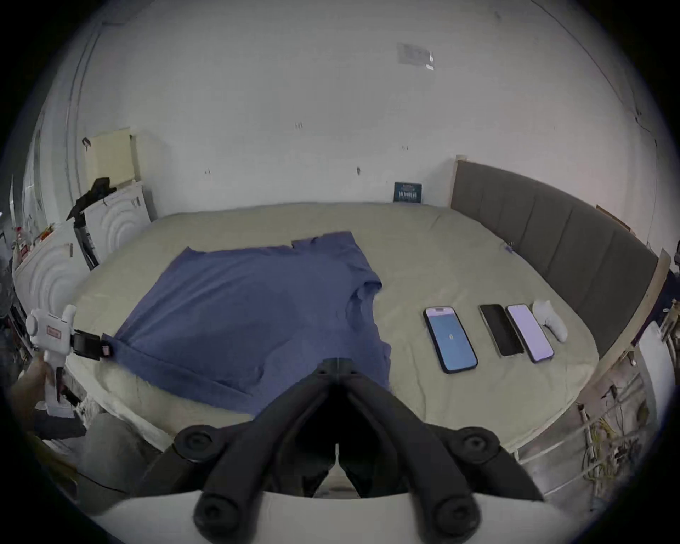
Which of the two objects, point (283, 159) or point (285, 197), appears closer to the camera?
point (283, 159)

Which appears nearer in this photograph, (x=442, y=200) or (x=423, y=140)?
(x=423, y=140)

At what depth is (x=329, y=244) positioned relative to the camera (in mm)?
591

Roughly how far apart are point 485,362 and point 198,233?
3.524 feet

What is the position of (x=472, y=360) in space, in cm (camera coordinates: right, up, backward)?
(23.4, -15.5, -28.3)

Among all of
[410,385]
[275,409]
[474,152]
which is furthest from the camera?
[474,152]

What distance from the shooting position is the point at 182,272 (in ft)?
1.613

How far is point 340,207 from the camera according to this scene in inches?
39.47

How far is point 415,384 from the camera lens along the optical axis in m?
0.267

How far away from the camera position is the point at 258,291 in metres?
0.436

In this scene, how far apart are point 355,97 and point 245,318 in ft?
3.868

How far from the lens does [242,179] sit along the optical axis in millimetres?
1070

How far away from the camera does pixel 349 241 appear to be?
0.597 metres

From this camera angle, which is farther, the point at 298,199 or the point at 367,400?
the point at 298,199

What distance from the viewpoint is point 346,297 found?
1.387ft

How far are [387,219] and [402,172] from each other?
475 mm

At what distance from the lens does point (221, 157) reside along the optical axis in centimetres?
98.2

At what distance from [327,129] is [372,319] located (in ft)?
3.469

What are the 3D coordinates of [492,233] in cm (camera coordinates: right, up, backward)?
(62.0, 15.8, -66.0)

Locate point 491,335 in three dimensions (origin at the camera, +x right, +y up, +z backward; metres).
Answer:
(0.309, -0.129, -0.321)

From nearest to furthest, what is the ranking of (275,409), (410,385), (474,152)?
1. (275,409)
2. (410,385)
3. (474,152)

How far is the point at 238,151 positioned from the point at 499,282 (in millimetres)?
1402

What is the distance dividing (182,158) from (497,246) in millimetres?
1813
